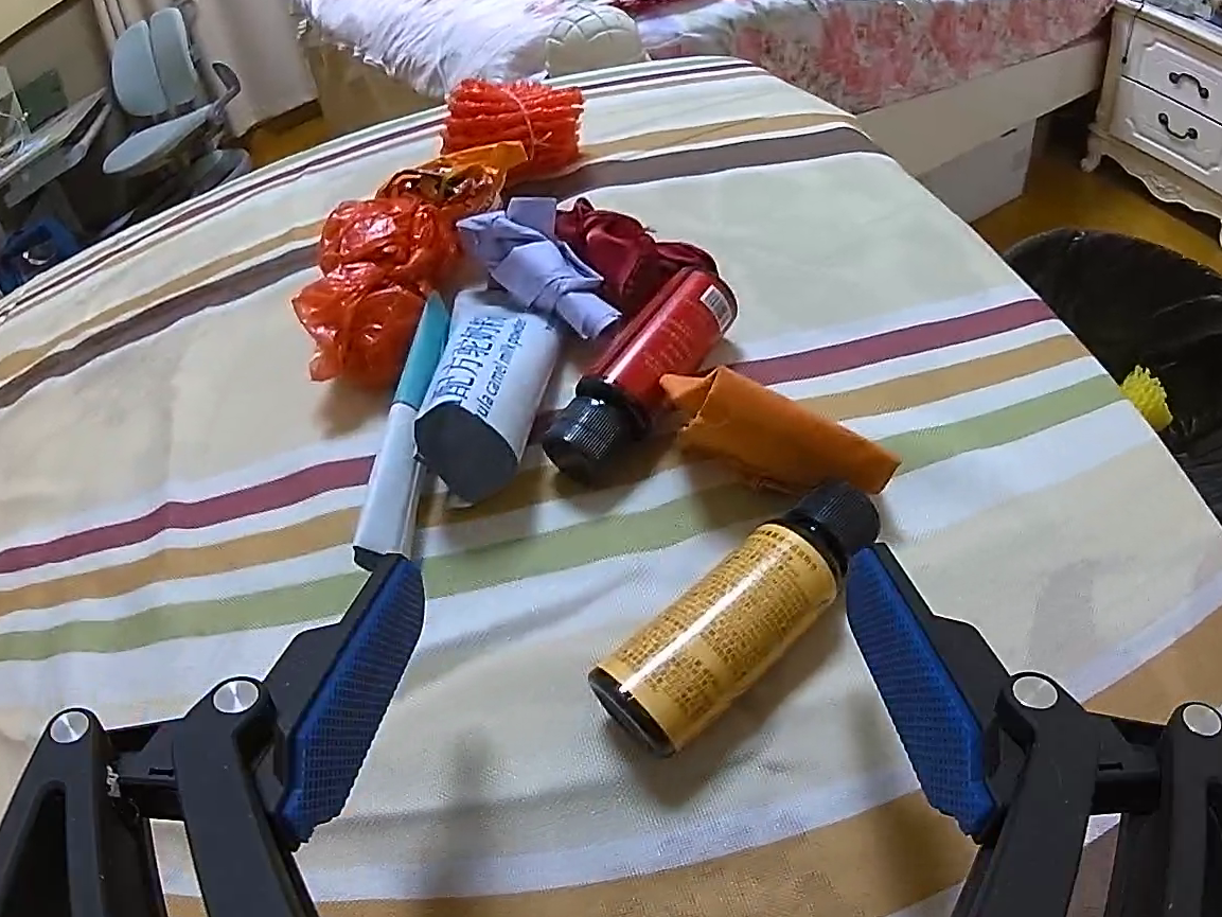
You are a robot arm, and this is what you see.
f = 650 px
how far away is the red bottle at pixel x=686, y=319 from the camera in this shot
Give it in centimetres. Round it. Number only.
18
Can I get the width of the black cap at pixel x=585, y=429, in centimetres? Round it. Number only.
2
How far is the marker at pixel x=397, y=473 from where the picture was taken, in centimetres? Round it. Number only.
16
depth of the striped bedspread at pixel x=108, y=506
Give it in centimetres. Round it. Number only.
18
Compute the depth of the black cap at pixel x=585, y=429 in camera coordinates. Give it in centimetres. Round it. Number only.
16
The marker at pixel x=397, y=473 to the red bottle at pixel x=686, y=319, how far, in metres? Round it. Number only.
0.09
